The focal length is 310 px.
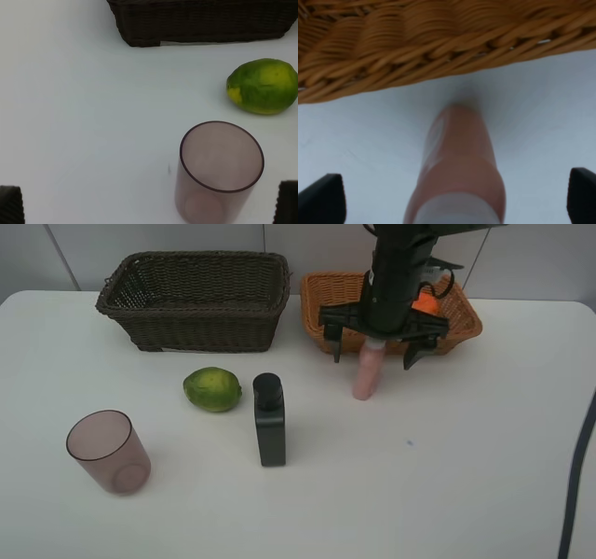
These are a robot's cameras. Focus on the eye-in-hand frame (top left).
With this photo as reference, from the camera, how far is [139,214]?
0.361 meters

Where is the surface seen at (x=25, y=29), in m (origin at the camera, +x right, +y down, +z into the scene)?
(-0.214, -0.142, 0.528)

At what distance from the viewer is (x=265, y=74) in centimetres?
40.1

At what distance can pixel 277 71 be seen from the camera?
1.312ft

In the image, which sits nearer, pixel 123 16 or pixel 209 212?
pixel 209 212

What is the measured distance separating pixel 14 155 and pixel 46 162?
4.4cm

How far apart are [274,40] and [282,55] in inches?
1.37

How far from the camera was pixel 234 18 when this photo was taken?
475 mm

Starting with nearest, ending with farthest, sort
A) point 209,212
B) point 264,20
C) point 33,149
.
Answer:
point 209,212 < point 33,149 < point 264,20

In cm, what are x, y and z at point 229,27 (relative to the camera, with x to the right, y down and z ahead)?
(12.5, -13.3, 49.0)

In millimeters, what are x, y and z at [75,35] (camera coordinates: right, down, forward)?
(-125, -129, 523)

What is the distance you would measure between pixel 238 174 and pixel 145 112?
0.518ft

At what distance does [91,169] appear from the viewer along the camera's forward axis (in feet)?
1.273

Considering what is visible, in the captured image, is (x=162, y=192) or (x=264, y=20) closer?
(x=162, y=192)

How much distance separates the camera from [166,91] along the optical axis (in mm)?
462

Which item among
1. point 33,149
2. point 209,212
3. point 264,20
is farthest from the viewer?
point 264,20

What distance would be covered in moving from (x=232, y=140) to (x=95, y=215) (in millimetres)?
171

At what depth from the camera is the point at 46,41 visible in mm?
513

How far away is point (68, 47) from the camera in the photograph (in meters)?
0.506

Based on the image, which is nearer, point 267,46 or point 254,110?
point 254,110

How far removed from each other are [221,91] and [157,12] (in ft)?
0.482

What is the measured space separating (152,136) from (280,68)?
0.601 ft

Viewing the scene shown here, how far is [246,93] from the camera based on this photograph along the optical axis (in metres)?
0.411
